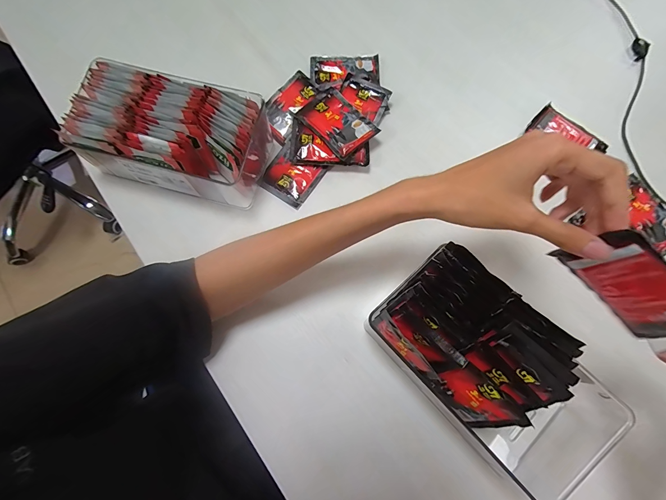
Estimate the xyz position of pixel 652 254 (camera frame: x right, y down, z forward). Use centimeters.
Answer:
(21.0, 0.3, 20.7)

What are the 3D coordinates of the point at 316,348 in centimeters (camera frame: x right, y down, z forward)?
(-1.9, 10.9, 35.2)

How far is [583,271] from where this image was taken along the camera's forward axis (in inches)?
9.95

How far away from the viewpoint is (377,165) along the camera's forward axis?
1.382 ft

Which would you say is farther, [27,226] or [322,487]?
[27,226]

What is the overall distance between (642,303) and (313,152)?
35.0cm

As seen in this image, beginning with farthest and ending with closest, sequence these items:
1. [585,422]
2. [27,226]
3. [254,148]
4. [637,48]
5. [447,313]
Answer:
[27,226] → [637,48] → [254,148] → [585,422] → [447,313]

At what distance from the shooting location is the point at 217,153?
35.1 cm

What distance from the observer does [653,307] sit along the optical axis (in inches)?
8.92

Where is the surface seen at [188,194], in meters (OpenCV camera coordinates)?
(-0.179, -0.069, 0.391)

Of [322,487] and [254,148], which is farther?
[254,148]

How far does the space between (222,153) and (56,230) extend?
1099mm

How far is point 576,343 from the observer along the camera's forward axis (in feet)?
0.853

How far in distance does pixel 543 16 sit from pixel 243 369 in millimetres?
690

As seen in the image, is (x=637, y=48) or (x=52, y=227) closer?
(x=637, y=48)

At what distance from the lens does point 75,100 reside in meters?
0.339

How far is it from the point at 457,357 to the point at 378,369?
108mm

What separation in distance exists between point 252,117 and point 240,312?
0.214 meters

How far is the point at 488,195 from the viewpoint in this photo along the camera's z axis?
0.744 ft

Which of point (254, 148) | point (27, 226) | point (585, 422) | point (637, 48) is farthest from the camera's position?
point (27, 226)

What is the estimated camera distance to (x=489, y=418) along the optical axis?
277 millimetres

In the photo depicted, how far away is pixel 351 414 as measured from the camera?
0.330 m

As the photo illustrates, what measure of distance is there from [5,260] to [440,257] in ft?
4.498
